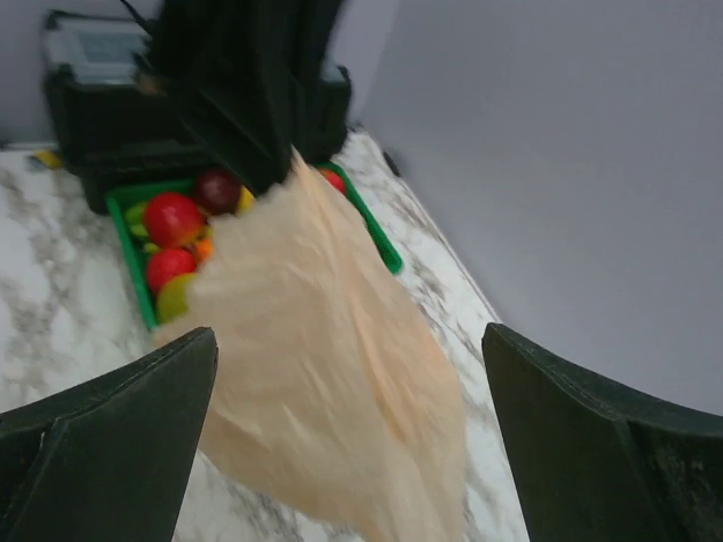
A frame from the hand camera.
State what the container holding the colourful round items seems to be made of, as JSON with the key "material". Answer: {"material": "plastic"}
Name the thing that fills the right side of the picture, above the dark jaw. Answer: It is a plain, smooth grey surface that looks like a wall or panel.
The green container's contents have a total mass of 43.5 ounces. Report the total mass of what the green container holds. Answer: The green container's contents have a total mass of 43.5 ounces.
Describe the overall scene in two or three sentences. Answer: A dark gripper reaches over a marbled white surface, with a wrinkled, pale tan sheet of thin material in front of it. Behind the sheet is a green container holding red, yellow and orange items that look like fruit or vegetables. A black object stands at the back, and a plain grey surface fills the right side.
what's the real distance the point @ x=307, y=307 to pixel x=206, y=88 Answer: Around 11.7 cm.
